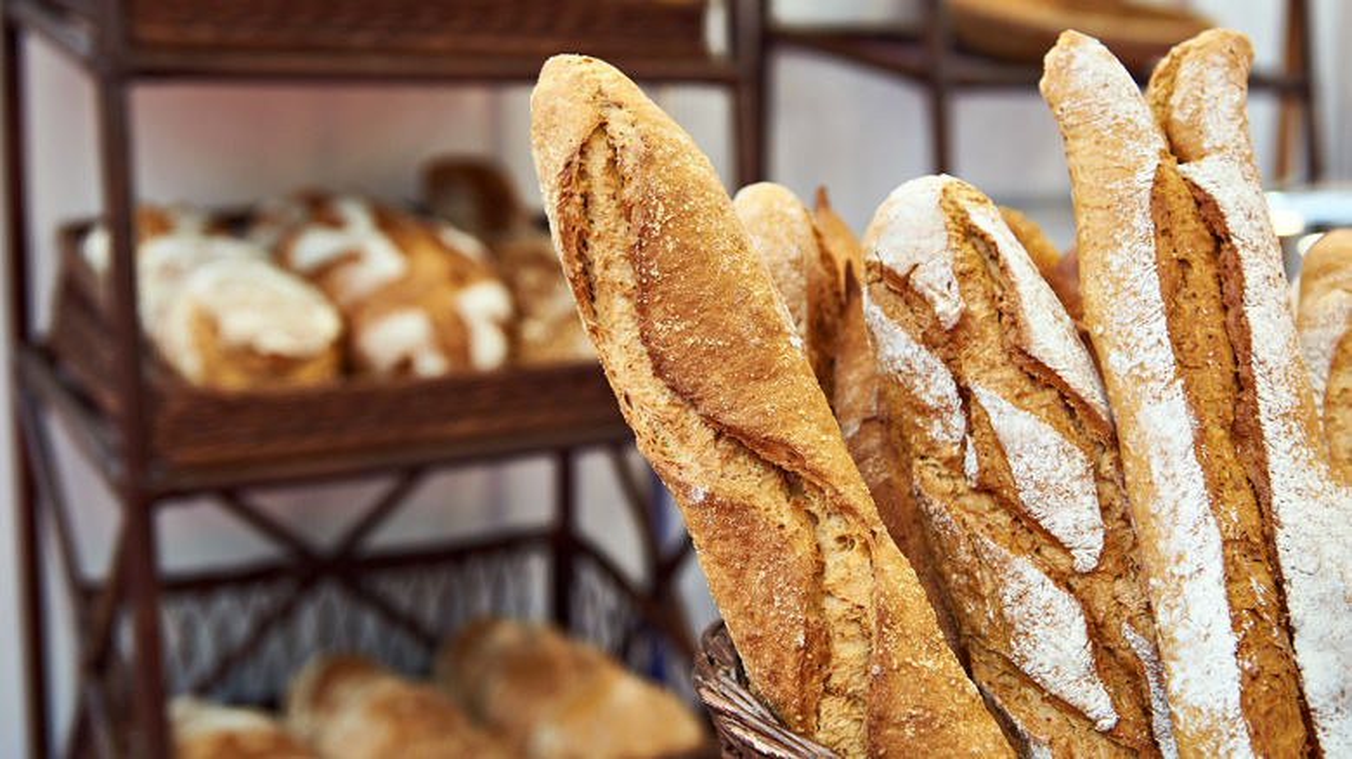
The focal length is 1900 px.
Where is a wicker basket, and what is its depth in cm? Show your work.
Position in the image: (325, 406)
Endpoints: (59, 364), (626, 432)
Size in the image = √((626 - 59)² + (432 - 364)²) = 571 px
True size ≈ 47.4 cm
Distance = focal length · true size / size in the image = 1900 · 47.4 / 571 = 157.7 cm
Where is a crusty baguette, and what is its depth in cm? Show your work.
Position in the image: (881, 453)
Endpoints: (857, 241), (964, 668)
Size in the image = √((964 - 857)² + (668 - 241)²) = 440 px
True size ≈ 22.1 cm
Distance = focal length · true size / size in the image = 1900 · 22.1 / 440 = 95.4 cm
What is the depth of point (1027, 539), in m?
0.913
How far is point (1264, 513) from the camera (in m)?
0.891
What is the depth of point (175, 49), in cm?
145.5
